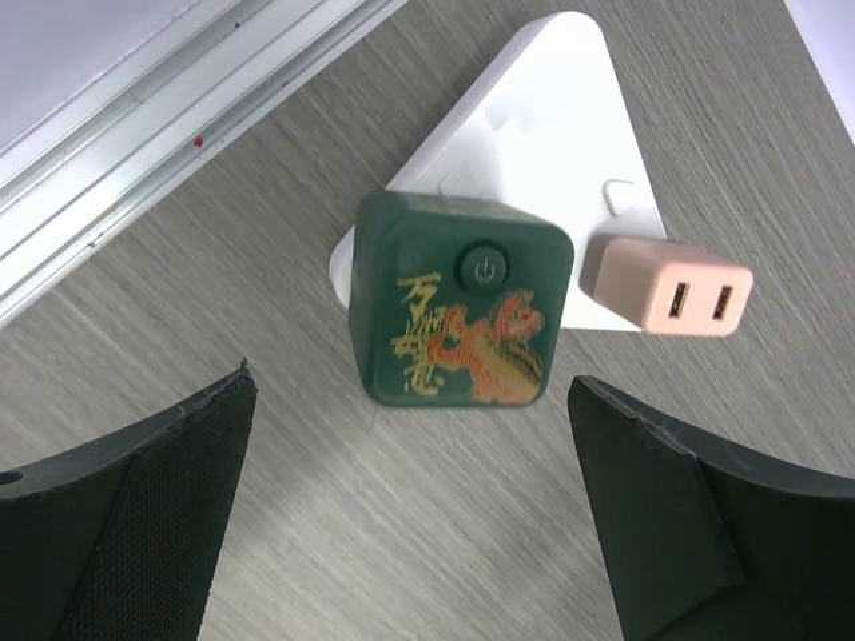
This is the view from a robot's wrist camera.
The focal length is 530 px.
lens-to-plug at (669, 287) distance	172 mm
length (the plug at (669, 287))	50 mm
